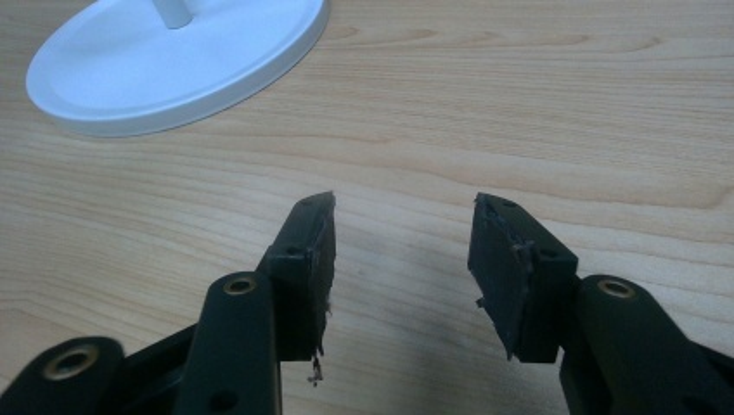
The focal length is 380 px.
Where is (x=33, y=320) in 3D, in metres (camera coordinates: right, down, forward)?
(-0.132, 0.045, 0.149)

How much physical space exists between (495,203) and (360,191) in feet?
0.261

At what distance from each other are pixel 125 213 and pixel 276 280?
0.460 feet

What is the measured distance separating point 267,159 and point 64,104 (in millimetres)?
143

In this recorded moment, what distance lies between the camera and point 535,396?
10.9cm

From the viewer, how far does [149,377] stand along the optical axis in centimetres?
6.3

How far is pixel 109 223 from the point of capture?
0.572ft

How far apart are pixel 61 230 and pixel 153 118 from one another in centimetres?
7.2

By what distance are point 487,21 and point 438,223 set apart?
149 millimetres

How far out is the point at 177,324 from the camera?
0.456 feet

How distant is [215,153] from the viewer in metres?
0.192

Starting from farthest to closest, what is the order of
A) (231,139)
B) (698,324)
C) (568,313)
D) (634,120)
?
(231,139), (634,120), (698,324), (568,313)

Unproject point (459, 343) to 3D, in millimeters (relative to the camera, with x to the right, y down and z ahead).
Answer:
(30, 44, 121)

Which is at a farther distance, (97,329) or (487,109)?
(487,109)

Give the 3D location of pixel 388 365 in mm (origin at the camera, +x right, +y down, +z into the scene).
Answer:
(7, 51, 120)

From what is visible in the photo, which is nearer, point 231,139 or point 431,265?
point 431,265

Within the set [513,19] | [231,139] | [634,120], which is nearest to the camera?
[634,120]

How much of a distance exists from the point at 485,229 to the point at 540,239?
0.054 feet

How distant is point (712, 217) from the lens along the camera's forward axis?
0.133m

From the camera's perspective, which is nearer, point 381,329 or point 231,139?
point 381,329

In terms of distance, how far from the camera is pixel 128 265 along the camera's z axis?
158 mm

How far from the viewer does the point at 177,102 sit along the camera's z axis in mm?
204

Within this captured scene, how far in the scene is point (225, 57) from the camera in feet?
0.745
